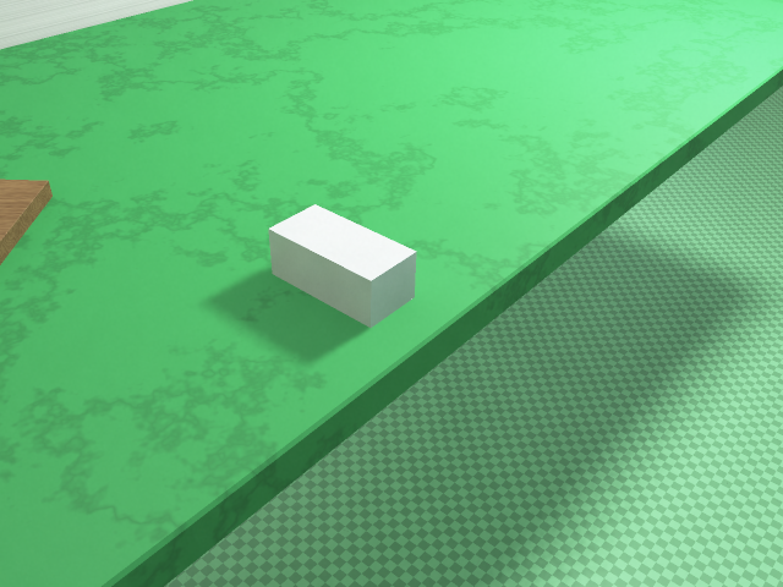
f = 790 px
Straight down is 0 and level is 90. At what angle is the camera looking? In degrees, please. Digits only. 54
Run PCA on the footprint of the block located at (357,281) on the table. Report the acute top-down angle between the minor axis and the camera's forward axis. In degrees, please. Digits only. 40
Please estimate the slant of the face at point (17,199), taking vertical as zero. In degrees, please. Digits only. 90
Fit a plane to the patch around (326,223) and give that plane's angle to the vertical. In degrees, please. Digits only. 90
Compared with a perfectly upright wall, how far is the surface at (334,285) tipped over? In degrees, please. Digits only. 0
